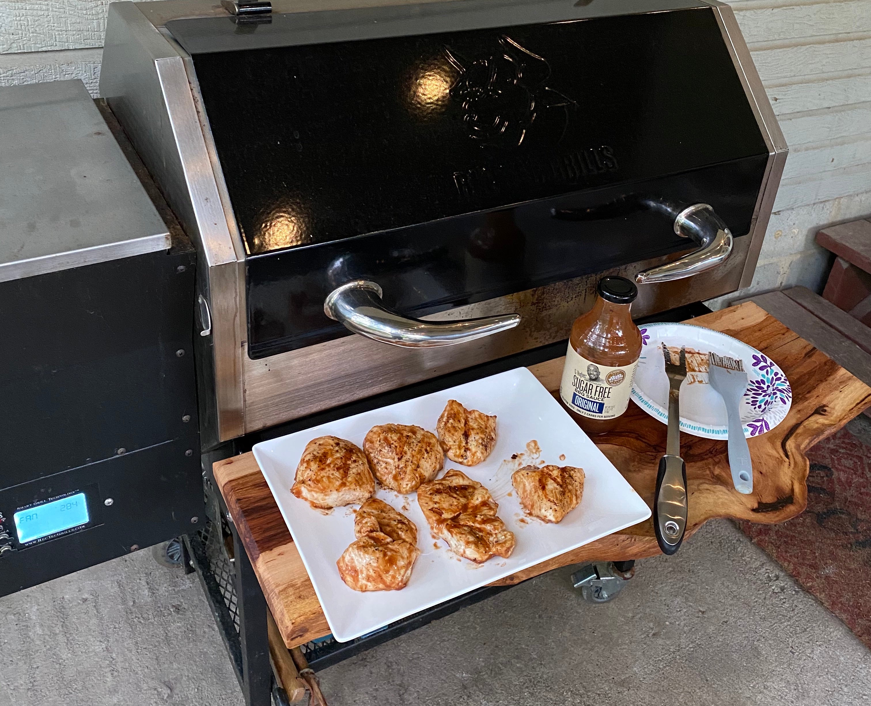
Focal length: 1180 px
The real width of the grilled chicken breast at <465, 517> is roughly 7 centimetres.
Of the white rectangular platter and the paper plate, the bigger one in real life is the white rectangular platter.
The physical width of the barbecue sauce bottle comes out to 8 centimetres.
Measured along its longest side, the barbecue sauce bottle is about 18 centimetres.
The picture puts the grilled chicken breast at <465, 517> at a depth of 120 centimetres.
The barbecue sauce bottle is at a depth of 132 centimetres.
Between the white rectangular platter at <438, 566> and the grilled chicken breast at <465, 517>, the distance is 6 centimetres.
